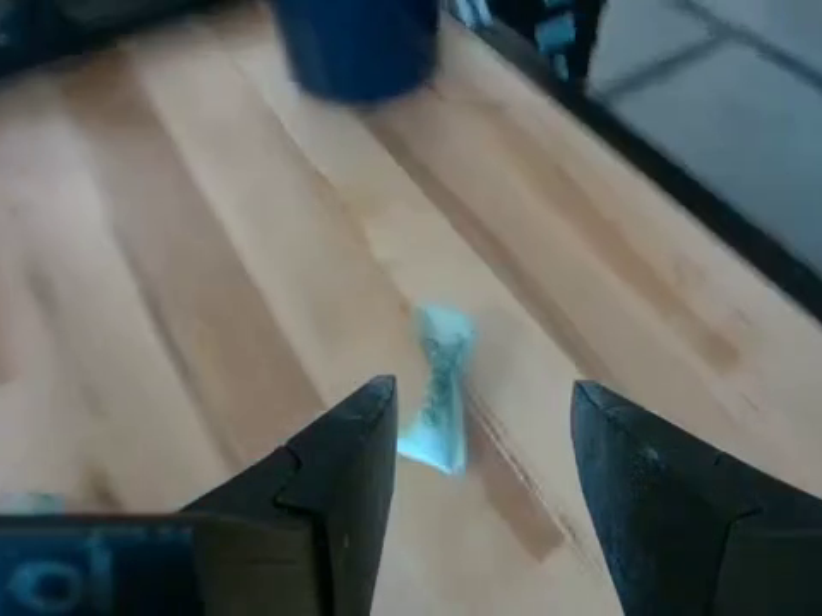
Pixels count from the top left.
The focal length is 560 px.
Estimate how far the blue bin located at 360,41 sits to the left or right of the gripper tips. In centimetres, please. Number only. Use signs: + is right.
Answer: -5.3
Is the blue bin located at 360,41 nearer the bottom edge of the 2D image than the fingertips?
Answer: no
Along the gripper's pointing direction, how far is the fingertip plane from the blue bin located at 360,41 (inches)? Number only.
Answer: 8.6
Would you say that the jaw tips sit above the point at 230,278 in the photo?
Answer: no
